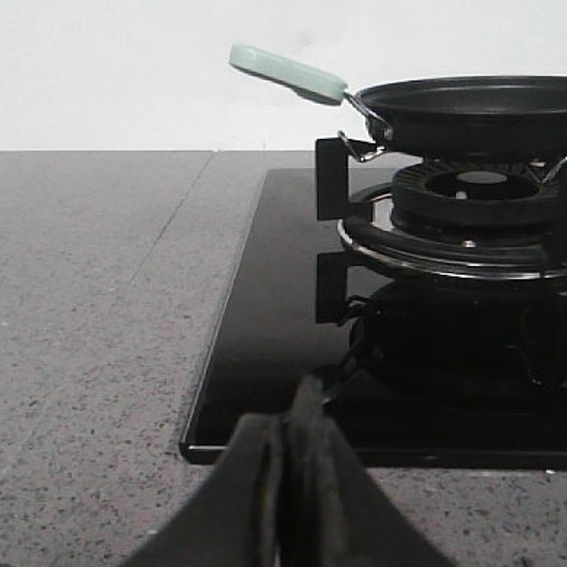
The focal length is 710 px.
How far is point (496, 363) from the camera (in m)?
0.303
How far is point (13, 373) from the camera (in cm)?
31.1
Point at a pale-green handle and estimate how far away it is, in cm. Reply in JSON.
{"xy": [287, 72], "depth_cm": 36.6}
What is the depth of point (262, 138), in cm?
71.1
